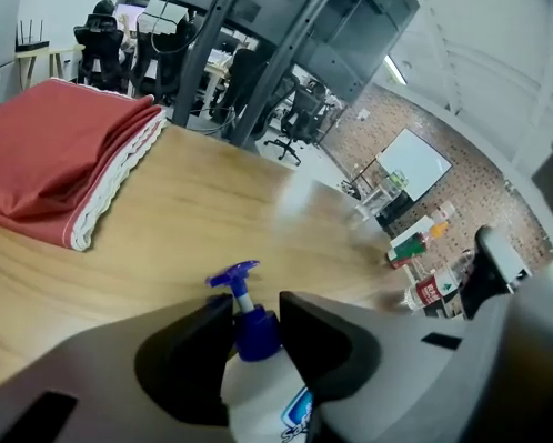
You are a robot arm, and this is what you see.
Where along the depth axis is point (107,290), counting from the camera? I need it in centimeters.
About 8.9 centimeters.
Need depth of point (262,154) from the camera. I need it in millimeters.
Close to 2358 millimeters.
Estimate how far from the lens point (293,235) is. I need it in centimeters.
The camera is 26.8 centimeters from point (293,235).
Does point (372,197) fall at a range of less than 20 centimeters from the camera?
No
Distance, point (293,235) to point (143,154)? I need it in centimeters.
Close to 25.6 centimeters.
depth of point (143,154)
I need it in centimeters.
18.3 centimeters from the camera.
